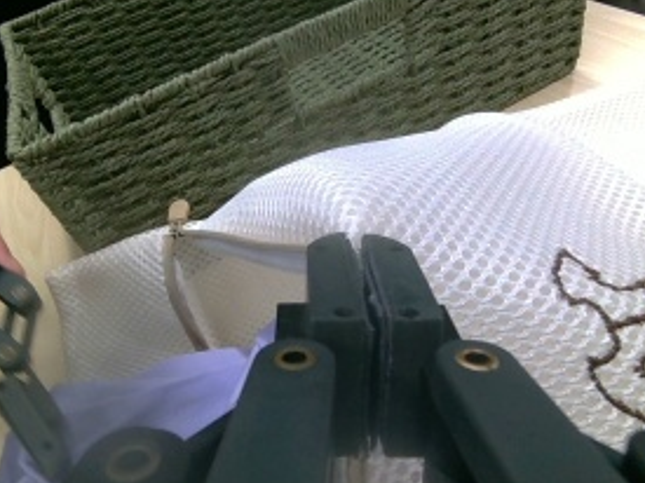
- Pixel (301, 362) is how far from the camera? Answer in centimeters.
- 7.1 centimeters
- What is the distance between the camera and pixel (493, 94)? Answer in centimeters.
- 36.8 centimeters
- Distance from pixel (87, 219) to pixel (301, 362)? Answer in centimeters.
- 25.0 centimeters
